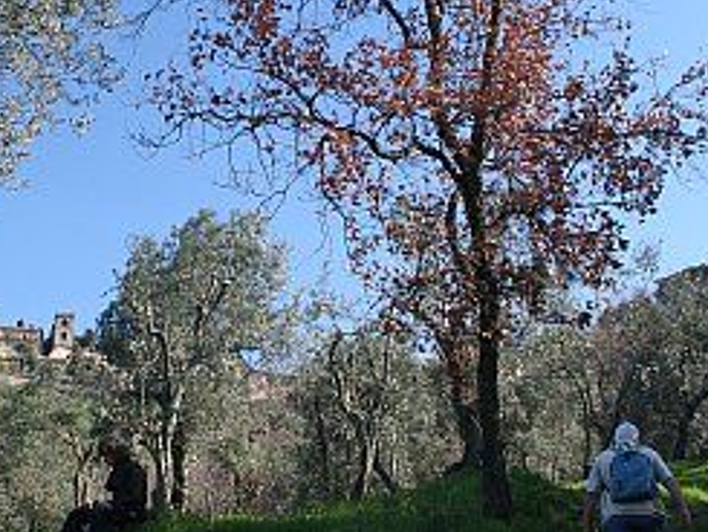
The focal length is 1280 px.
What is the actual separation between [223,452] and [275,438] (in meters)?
11.7

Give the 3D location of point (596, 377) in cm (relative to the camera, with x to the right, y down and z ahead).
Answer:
(1469, 678, 8096)

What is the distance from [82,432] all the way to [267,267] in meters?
25.2

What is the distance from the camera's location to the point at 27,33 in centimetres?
2548

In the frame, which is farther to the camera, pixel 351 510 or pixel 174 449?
pixel 174 449

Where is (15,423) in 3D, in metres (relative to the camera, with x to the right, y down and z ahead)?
(-21.06, 9.85, 78.10)

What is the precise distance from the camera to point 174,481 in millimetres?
50380

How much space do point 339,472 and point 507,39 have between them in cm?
5584

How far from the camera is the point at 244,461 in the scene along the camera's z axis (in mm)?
65966

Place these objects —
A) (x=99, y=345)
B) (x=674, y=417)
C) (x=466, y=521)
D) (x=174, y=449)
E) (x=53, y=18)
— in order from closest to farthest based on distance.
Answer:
(x=466, y=521) → (x=53, y=18) → (x=174, y=449) → (x=99, y=345) → (x=674, y=417)

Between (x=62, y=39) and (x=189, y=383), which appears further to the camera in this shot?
(x=189, y=383)

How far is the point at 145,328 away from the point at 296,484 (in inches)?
1052

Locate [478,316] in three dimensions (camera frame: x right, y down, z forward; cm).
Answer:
(182, 75, 1950)

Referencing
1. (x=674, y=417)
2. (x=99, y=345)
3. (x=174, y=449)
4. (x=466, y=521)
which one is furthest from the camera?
(x=674, y=417)

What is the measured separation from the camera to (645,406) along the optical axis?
7950cm

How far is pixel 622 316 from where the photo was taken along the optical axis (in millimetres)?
81743

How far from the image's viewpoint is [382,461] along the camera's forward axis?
7316 cm

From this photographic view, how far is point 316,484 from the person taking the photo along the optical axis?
245ft

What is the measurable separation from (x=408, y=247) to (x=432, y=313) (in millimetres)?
1130

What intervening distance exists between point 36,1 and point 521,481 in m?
13.5

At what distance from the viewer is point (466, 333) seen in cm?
2054

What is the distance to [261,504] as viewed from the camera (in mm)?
78018
